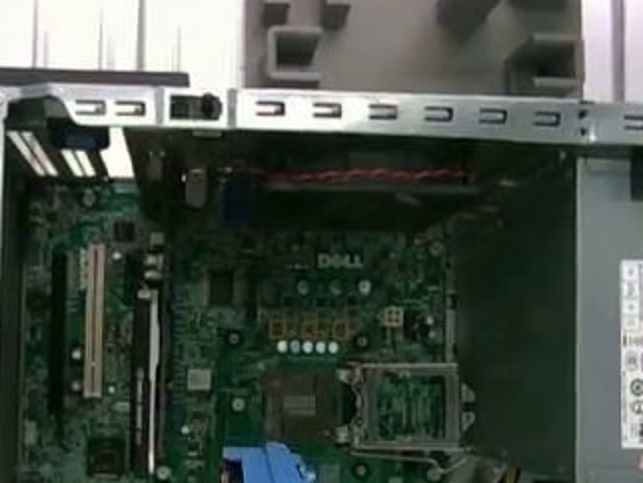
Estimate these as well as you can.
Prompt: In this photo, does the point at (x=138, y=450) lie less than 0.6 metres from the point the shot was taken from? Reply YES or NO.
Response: YES

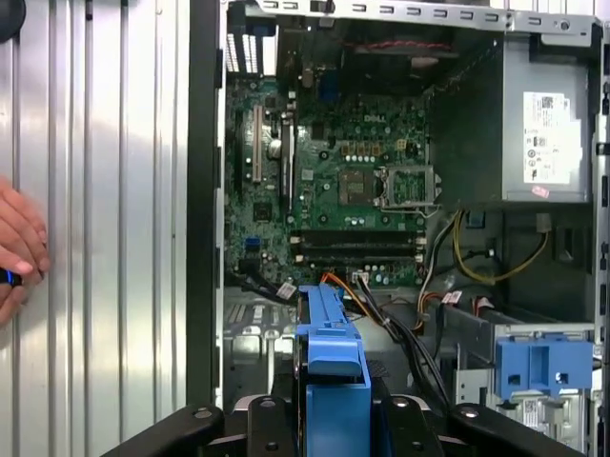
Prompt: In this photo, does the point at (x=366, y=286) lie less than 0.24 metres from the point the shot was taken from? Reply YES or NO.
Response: NO

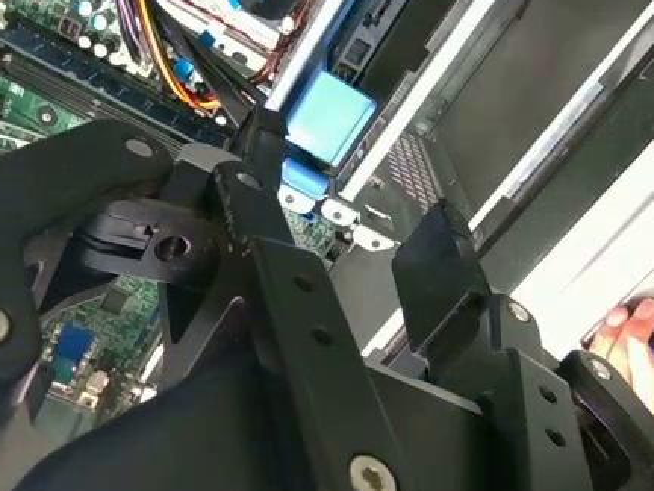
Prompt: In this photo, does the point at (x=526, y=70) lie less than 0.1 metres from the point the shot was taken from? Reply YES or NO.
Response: NO

